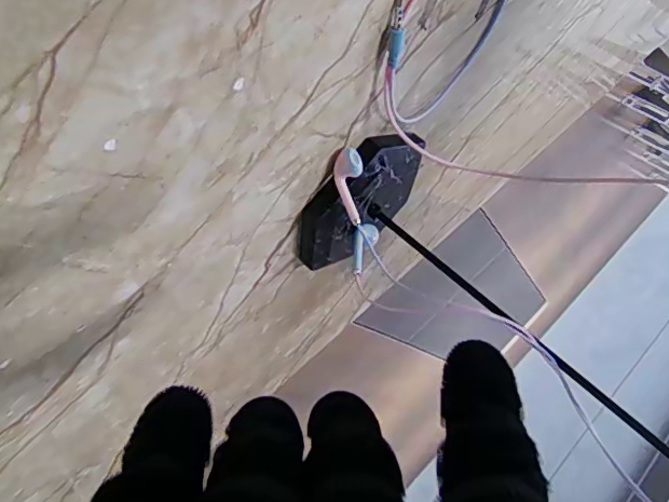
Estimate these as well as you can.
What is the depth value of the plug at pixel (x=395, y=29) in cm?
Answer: 25.0
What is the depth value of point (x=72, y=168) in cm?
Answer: 17.5
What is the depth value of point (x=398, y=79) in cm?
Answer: 28.9
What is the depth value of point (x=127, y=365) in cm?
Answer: 28.2
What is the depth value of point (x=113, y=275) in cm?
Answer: 22.7
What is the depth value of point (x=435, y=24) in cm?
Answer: 27.9
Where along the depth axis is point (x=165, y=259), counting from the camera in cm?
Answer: 24.5
